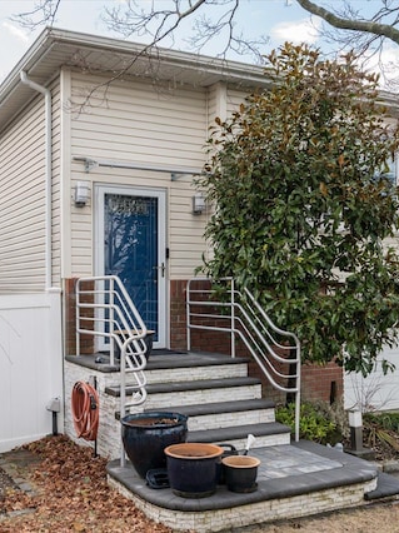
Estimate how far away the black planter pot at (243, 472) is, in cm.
461.3
